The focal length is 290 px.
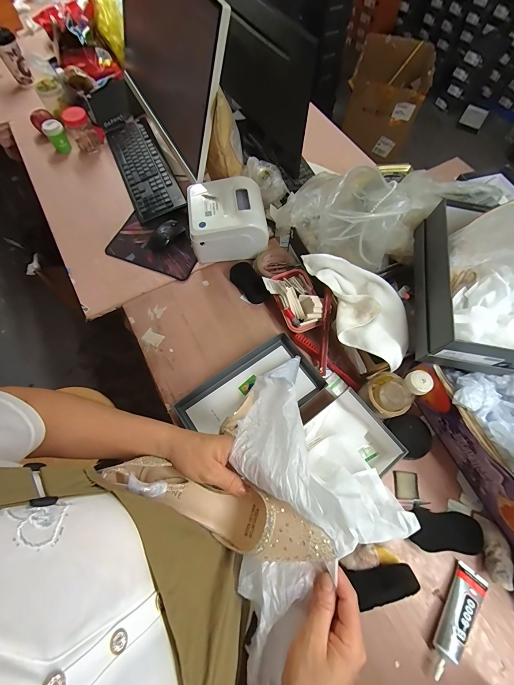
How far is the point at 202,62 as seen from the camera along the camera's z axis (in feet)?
3.124

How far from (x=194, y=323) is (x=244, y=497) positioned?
47.7 centimetres

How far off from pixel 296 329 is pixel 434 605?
57.1 centimetres

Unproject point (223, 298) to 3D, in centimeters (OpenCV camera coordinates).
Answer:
(-8.9, -11.8, 76.9)

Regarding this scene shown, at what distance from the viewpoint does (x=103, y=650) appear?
0.177m

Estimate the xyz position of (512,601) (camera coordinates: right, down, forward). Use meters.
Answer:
(0.461, 0.466, 0.521)

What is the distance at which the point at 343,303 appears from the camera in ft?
2.046

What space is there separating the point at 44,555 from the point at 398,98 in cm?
212.6

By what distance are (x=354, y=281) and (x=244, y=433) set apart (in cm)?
41.8

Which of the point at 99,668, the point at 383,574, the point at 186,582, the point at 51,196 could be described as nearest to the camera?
the point at 99,668

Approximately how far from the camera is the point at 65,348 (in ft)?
4.601

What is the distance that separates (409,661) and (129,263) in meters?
1.016

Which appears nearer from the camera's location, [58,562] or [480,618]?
[58,562]

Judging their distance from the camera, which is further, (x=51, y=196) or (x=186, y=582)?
(x=51, y=196)

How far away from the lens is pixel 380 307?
0.568m

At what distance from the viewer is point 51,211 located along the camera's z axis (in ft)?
3.745

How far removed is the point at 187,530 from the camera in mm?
301

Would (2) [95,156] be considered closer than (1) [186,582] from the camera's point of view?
No

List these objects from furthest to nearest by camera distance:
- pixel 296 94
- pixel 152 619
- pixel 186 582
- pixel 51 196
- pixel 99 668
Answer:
pixel 51 196, pixel 296 94, pixel 186 582, pixel 152 619, pixel 99 668

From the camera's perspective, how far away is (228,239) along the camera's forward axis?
0.720 m

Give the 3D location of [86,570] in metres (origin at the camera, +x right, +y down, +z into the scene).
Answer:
(-0.117, 0.155, 0.197)

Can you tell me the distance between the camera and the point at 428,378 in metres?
0.489

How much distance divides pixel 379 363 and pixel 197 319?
446 millimetres
